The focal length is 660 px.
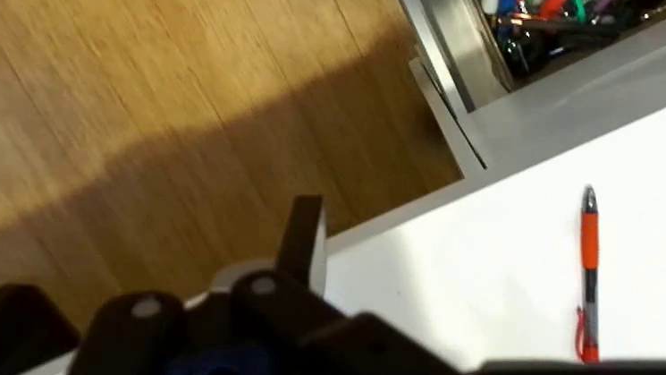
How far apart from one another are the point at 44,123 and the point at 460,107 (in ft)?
2.70

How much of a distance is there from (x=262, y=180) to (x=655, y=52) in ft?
2.54

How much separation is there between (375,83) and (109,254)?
0.60 metres

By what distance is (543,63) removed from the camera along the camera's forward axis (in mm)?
722

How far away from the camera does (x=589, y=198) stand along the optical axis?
0.41 meters

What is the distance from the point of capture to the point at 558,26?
2.303 feet

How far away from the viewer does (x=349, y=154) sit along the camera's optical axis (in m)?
1.19

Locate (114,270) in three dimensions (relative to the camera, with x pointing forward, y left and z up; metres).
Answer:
(1.284, 0.410, -0.155)

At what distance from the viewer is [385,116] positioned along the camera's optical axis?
115.8cm

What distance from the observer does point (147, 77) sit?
116.0cm

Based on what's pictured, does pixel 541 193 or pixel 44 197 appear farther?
pixel 44 197

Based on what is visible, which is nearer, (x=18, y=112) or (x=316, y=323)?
(x=316, y=323)

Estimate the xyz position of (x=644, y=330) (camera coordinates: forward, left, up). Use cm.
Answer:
(44.0, -21.3, -9.7)

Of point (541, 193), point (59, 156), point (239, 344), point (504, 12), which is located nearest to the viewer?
point (239, 344)

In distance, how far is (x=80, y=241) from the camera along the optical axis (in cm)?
126.9

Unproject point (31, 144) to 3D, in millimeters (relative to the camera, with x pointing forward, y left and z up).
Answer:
(1213, 537, 79)

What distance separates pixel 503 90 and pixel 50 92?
2.740 ft

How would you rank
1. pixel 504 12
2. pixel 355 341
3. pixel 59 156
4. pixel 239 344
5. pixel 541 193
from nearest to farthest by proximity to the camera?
pixel 355 341 → pixel 239 344 → pixel 541 193 → pixel 504 12 → pixel 59 156

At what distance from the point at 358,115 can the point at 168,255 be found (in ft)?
1.48

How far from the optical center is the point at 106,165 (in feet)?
4.00

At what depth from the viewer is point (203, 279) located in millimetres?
1282

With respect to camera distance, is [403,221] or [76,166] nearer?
[403,221]

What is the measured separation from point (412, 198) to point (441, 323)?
768 millimetres
